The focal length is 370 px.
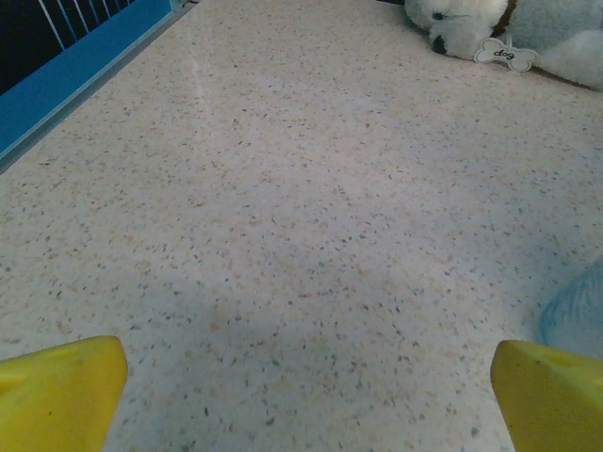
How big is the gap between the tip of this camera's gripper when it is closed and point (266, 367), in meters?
0.090

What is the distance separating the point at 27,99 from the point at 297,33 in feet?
0.849

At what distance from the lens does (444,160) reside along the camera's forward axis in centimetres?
27.1

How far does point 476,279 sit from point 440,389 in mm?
70

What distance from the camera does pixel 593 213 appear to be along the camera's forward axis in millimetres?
248

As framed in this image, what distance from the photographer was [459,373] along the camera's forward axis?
17.8cm

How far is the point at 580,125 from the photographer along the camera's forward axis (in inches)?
12.13

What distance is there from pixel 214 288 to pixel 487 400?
14.6 cm

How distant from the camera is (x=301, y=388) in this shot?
0.170 m

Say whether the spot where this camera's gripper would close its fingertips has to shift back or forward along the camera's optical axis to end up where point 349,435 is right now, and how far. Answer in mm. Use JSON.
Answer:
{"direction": "forward", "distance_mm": 66}

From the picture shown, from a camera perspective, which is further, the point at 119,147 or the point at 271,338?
the point at 119,147

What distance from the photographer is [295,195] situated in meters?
0.242

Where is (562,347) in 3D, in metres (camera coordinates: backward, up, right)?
(-0.182, -0.062, 0.131)

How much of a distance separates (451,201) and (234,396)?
7.15 inches

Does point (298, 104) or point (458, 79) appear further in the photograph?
point (458, 79)

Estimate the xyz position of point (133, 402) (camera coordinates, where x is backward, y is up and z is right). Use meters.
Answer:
(-0.162, -0.079, -0.075)

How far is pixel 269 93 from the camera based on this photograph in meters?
0.310

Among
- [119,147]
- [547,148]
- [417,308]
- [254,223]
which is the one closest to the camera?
[417,308]

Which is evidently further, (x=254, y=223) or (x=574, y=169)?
(x=574, y=169)

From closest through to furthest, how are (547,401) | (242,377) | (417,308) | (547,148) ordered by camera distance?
1. (547,401)
2. (242,377)
3. (417,308)
4. (547,148)

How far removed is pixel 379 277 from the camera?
208 millimetres

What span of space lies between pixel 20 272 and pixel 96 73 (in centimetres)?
26.6

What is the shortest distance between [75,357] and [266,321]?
116mm

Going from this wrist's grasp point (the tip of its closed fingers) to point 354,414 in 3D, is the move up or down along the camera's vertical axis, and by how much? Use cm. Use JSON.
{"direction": "down", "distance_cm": 5.1}

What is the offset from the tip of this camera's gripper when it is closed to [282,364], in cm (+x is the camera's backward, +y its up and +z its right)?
(-8.3, -3.3, -1.1)

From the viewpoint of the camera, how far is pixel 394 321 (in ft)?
0.632

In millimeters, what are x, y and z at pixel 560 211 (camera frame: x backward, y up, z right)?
(-247, 10, 176)
